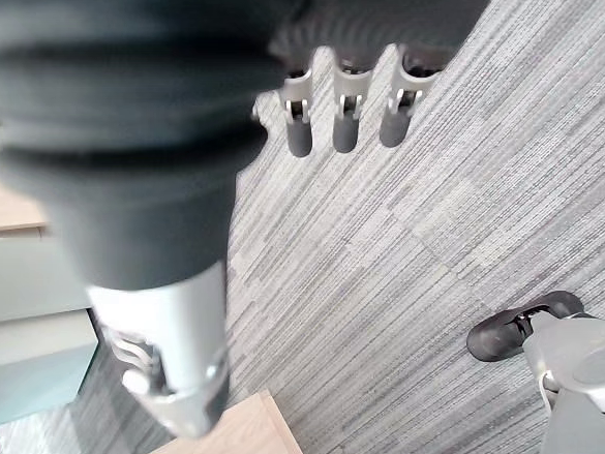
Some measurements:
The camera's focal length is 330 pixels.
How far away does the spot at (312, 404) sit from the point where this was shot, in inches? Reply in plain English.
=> Roughly 30.4in from the viewpoint.
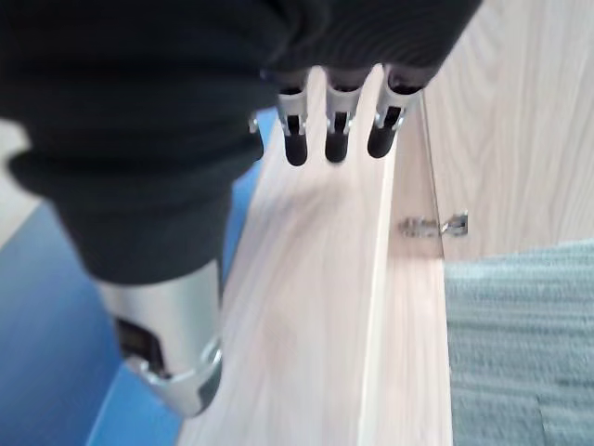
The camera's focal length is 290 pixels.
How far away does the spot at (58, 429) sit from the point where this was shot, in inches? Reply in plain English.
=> Roughly 7.0in from the viewpoint.
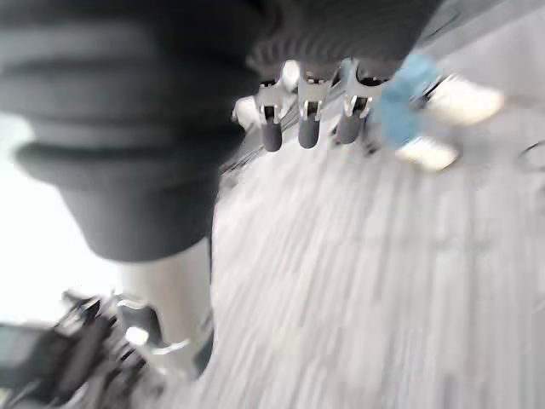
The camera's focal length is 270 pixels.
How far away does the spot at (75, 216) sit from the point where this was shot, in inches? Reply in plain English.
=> Roughly 3.3in from the viewpoint.
